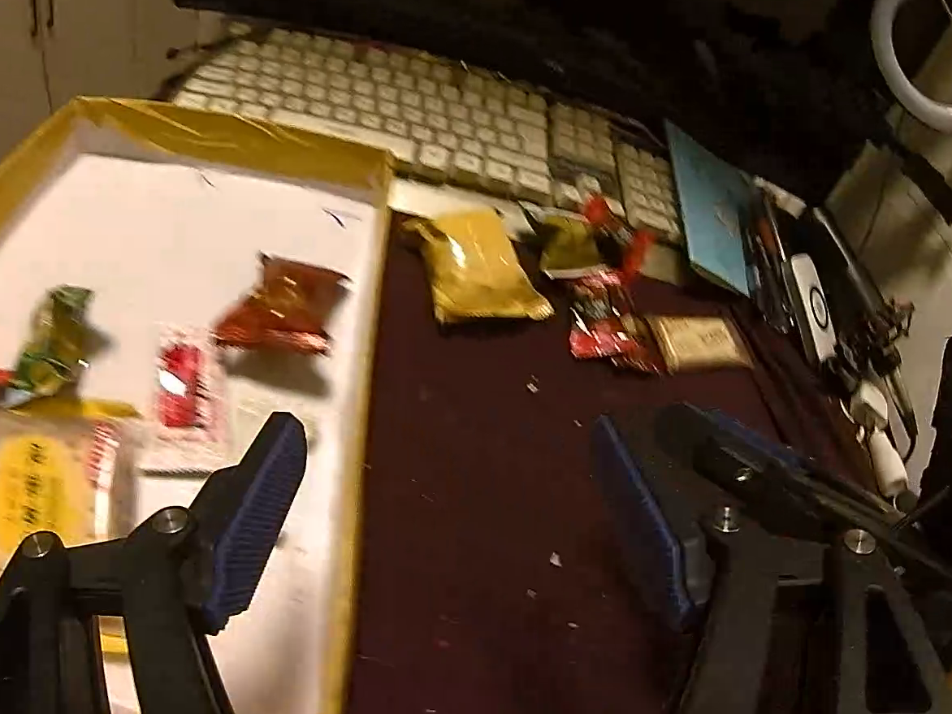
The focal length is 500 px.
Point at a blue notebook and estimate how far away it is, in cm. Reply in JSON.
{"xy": [711, 205], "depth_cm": 38.7}
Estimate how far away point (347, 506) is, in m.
0.149
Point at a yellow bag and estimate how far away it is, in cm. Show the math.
Pixel: (480, 265)
Endpoints: (429, 286), (515, 251)
Span in the image = √((515 - 429)² + (286 - 251)²) = 93 px
Physical span ≈ 5.3 cm
Distance = focal length × physical span / span in the image = 500 × 5.3 / 93 = 28.5 cm
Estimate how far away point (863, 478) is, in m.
0.267
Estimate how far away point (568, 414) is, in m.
0.247
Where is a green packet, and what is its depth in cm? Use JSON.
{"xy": [54, 342], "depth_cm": 15.5}
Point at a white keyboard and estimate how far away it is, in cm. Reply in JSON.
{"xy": [390, 111], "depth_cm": 34.6}
